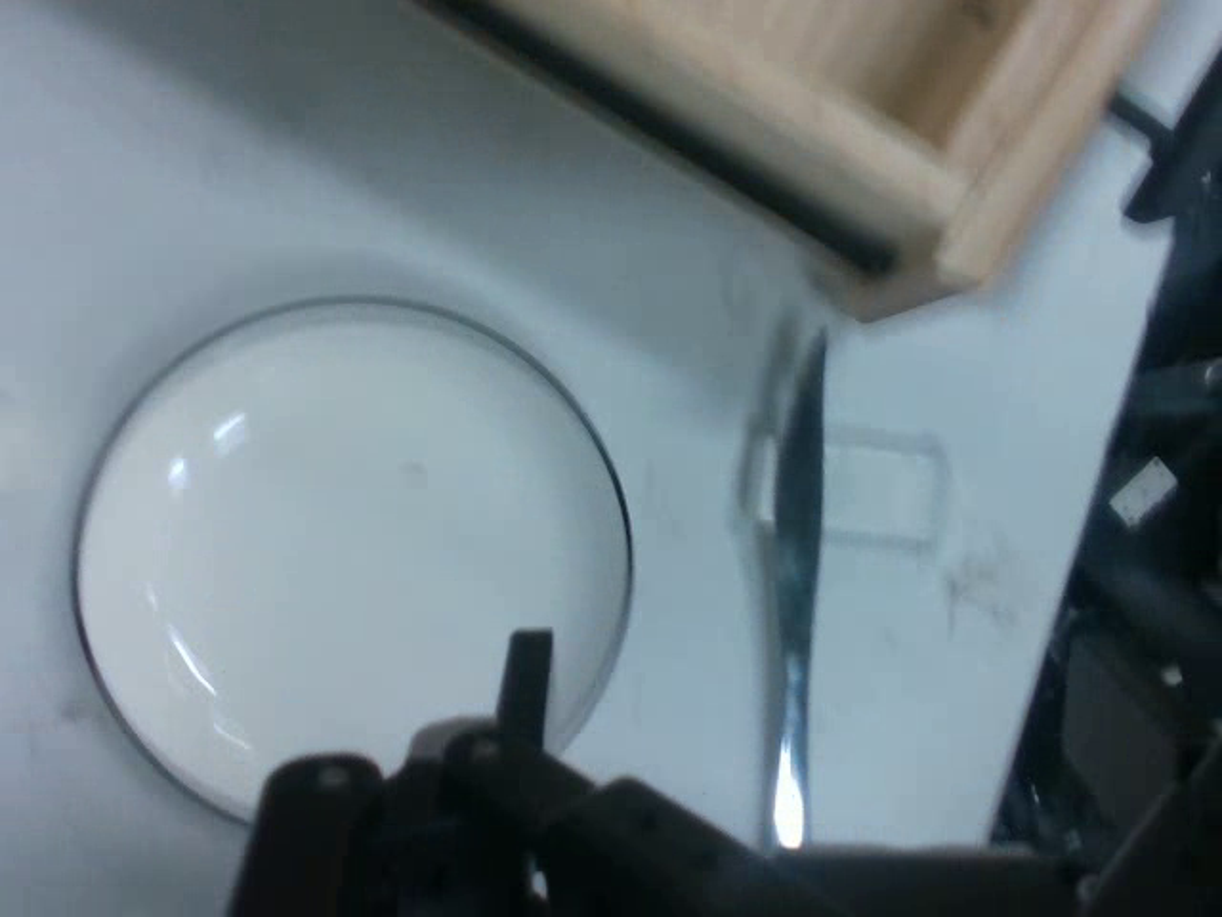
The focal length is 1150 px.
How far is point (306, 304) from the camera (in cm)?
39.8
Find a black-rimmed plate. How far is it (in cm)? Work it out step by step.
Location: (287, 554)
Endpoints: (74, 610), (618, 478)
Size in pixels = √((618 - 74)² + (610 - 478)²) = 560 px
True size ≈ 18.4 cm
Depth = focal length × true size / size in pixels = 1150 × 18.4 / 560 = 37.8 cm
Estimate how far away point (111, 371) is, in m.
0.394
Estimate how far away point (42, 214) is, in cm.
39.2
